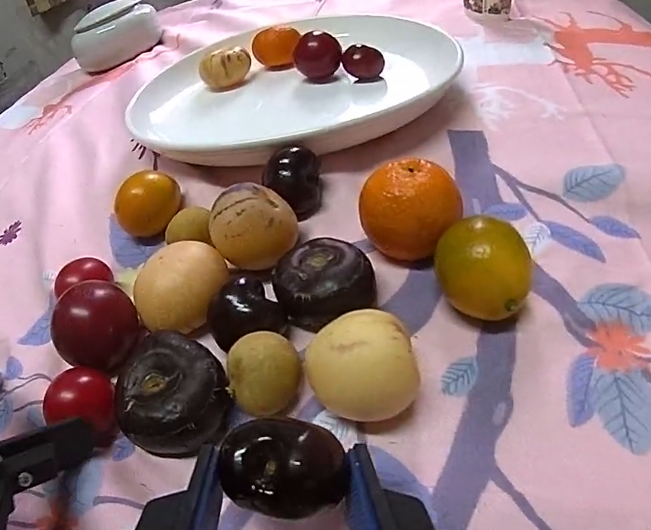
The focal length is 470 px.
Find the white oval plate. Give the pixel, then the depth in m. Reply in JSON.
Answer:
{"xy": [406, 102], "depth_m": 0.247}

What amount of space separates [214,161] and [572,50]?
1.098ft

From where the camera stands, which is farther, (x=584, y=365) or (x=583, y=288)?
(x=583, y=288)

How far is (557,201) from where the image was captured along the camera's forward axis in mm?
220

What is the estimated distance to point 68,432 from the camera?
0.459ft

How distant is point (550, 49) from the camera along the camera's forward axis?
35.6 cm

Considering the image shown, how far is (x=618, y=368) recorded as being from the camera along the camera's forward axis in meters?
0.15

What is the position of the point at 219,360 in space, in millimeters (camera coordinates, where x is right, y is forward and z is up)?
(-39, 166, -35)

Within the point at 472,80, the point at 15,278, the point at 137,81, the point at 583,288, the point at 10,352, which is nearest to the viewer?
the point at 583,288

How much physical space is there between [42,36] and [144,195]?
60.71 inches

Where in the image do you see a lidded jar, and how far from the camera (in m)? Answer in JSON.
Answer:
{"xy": [116, 34], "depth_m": 0.549}

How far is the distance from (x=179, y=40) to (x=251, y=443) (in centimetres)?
60.9

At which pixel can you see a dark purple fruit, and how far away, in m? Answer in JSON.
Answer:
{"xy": [282, 468], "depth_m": 0.100}

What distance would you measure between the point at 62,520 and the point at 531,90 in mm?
379

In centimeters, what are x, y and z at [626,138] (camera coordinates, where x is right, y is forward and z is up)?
(19.2, 24.5, 8.9)

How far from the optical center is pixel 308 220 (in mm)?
239

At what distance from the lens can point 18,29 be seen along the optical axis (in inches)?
48.54

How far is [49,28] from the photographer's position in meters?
1.23

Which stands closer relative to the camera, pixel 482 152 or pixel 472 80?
pixel 482 152

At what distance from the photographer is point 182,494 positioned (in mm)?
84
